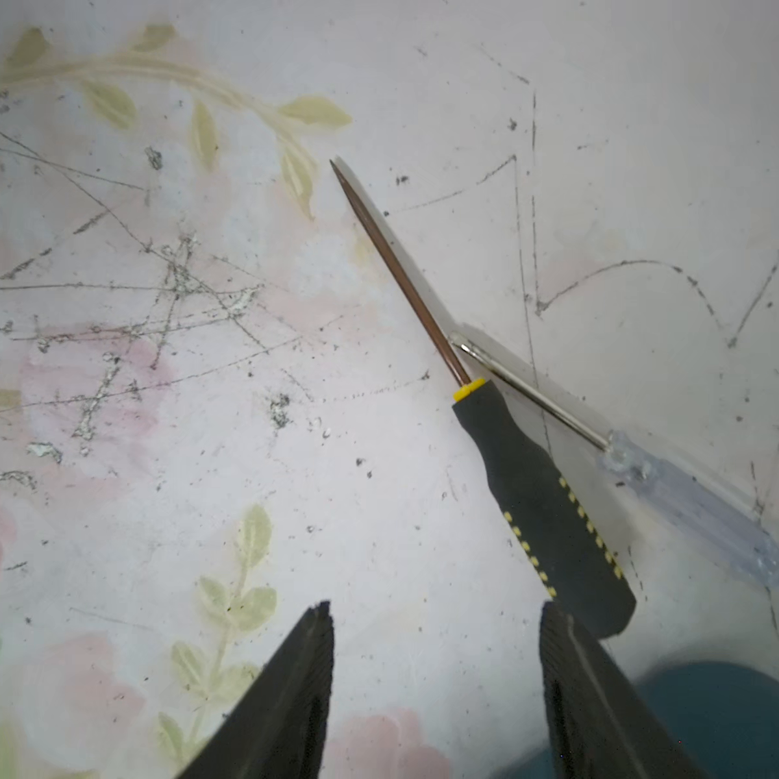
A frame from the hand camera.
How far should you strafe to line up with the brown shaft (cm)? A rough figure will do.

3 cm to the left.

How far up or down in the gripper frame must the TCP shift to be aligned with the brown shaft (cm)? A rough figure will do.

7 cm up.

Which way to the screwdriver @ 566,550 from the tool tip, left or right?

Right.

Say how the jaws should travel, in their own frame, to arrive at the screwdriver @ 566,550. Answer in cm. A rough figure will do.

4 cm to the right, 3 cm down and 5 cm forward.

